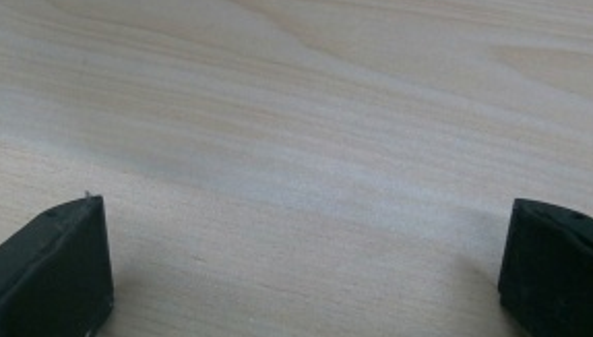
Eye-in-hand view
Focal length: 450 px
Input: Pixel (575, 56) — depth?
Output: That's 139 mm.
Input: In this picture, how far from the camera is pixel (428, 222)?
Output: Roughly 109 mm from the viewpoint.
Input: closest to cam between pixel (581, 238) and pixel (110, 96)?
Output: Pixel (581, 238) is the nearer one.
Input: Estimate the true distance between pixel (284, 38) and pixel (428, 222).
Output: 69 mm
